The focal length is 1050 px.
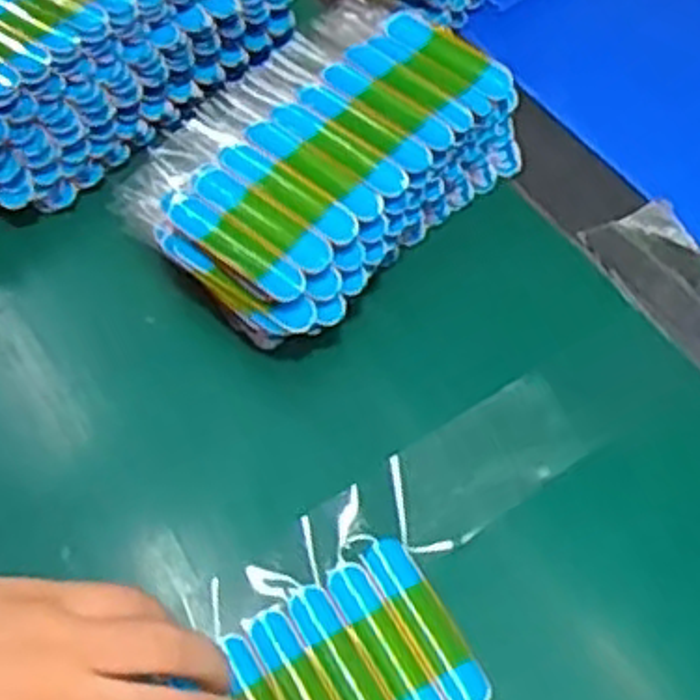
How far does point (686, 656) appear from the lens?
0.374 metres

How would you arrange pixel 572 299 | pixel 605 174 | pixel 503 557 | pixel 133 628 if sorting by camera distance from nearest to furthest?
pixel 133 628 → pixel 503 557 → pixel 572 299 → pixel 605 174

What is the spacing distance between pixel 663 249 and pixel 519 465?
0.128 meters

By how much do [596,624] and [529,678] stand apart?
31mm

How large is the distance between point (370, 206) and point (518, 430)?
0.328ft

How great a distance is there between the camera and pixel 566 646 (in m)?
0.370

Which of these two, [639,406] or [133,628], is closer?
[133,628]

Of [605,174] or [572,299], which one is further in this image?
[605,174]

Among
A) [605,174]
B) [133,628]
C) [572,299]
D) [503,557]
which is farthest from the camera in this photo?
[605,174]

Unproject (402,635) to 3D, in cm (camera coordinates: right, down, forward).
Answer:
(1.7, 9.7, 36.8)

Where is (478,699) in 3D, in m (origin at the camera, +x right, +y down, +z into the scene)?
(0.042, 0.114, 0.359)

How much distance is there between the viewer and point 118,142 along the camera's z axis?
17.34 inches

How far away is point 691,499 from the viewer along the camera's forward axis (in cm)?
39.5

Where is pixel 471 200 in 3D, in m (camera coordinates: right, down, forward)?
(0.053, -0.066, 0.461)

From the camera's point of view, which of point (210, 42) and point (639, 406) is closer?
point (639, 406)

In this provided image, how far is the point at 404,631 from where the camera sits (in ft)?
1.210

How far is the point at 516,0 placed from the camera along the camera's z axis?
0.516 metres

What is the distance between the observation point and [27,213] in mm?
429

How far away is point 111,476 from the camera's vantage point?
43.5cm

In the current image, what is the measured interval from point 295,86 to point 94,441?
6.71 inches

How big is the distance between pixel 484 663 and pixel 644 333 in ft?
0.485

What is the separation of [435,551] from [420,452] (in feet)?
0.118

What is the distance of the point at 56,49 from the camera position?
16.02 inches
